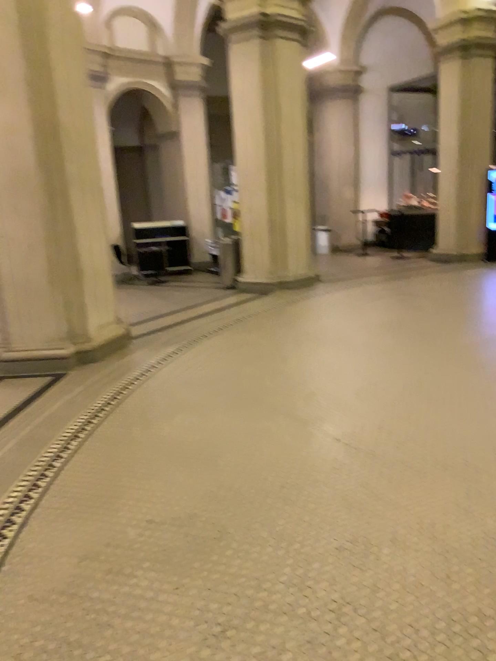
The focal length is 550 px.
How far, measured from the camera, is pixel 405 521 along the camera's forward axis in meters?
2.54

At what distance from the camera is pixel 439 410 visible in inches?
149

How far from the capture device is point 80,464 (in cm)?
331

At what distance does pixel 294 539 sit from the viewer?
2.46 meters

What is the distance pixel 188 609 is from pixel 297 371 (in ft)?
8.71

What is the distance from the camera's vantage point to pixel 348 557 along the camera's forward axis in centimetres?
232

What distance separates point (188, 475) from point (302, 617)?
121 cm

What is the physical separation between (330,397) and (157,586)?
217 centimetres

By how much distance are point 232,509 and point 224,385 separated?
5.85ft

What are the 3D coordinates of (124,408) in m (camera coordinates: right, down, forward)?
(-0.93, 0.64, 4.15)

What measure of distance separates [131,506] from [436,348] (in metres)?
3.15

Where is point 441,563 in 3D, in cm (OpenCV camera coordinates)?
(80, 98, 225)

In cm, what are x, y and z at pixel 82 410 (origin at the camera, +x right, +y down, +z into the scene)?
(-125, 66, 416)

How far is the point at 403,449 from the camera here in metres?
3.25

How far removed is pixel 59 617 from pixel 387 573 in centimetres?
129

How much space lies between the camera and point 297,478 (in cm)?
300

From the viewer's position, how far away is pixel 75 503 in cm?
288

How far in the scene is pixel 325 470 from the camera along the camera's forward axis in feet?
10.1
